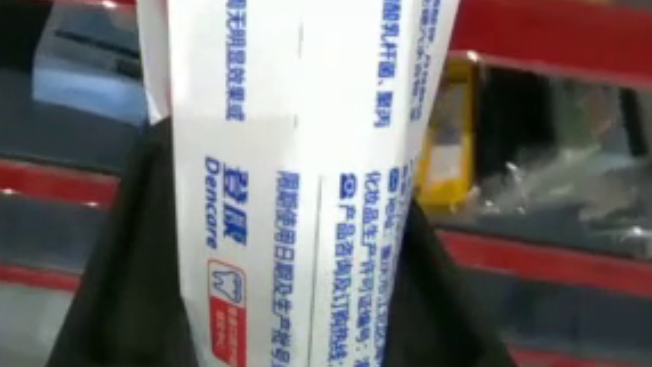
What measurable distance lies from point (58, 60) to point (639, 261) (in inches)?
23.22

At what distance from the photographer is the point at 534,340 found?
117.3 centimetres

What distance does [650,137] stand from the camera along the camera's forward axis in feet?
2.568

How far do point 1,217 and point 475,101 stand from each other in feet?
2.260

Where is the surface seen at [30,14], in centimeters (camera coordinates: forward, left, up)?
(75.2, 30.9, 17.7)

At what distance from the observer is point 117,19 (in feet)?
2.370

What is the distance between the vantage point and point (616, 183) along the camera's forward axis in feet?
2.523

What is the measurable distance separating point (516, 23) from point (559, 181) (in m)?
0.417

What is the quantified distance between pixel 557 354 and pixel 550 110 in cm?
52.3

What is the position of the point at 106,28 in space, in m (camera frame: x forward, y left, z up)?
(0.719, 0.216, 0.152)

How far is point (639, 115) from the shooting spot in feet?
2.589

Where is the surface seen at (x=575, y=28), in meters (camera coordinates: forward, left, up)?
(0.375, -0.112, 0.072)

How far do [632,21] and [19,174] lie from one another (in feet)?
1.855

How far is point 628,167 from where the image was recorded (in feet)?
2.520

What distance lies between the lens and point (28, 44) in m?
0.743

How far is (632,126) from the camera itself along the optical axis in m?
0.783

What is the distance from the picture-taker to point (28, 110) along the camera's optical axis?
72.4 cm
